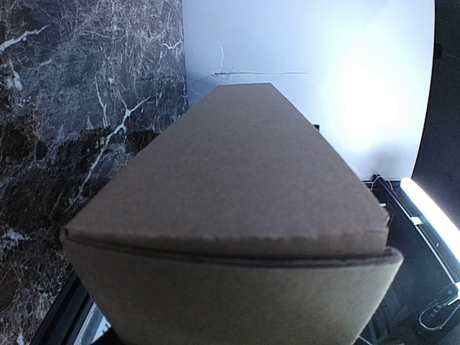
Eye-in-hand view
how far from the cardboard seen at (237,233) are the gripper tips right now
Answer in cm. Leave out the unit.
6.4
